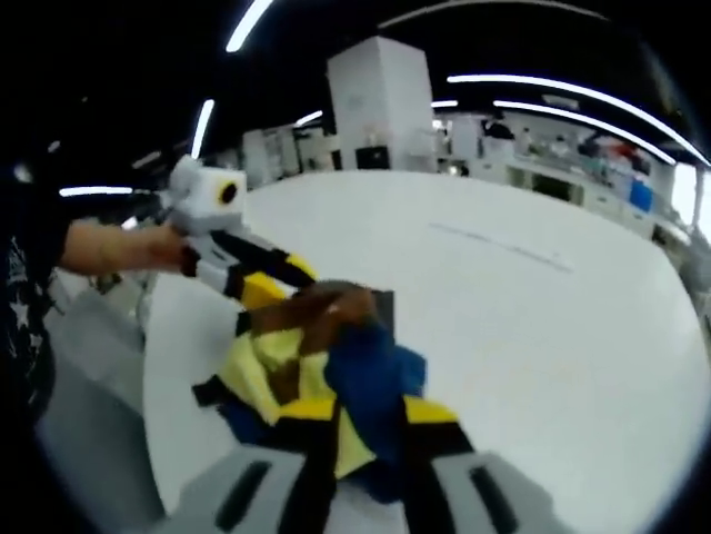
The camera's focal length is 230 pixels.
Prompt: What's the distance from my viewpoint to the white pillar at column 378, row 118? Measure in centimetres. Digits only.
Response: 224.5

Prompt: What's the difference between how far the strip at column 501, row 245 is and how far the garment at column 333, row 356 is from the camera? Measure in centimetres. Digits only.
Response: 24.5

Prompt: what is distance of the spot at pixel column 508, row 177 to the camera
Measure in centimetres. Digits only.
Response: 175.7

Prompt: More than 20 cm between the camera and the spot at pixel column 560, row 274? (yes/no)
Response: yes

Prompt: 20 cm: is the spot at pixel column 314, row 305 farther than that from the camera? (yes/no)
Response: no

